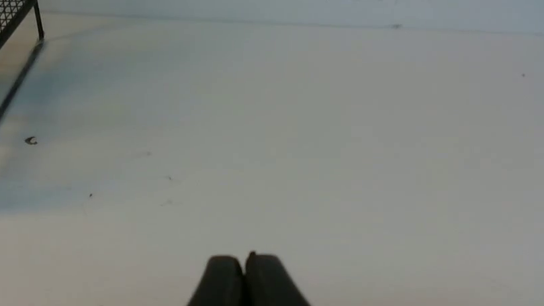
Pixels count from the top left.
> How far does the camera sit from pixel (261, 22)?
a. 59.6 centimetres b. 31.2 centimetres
a
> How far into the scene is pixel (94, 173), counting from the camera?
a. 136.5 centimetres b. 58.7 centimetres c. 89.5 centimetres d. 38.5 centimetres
d
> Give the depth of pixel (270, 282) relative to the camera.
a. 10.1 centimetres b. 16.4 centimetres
a
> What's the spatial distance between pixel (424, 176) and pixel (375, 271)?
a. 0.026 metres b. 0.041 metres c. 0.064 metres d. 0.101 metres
d
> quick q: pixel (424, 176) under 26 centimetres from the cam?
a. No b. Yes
a
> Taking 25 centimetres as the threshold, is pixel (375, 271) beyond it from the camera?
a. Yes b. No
a
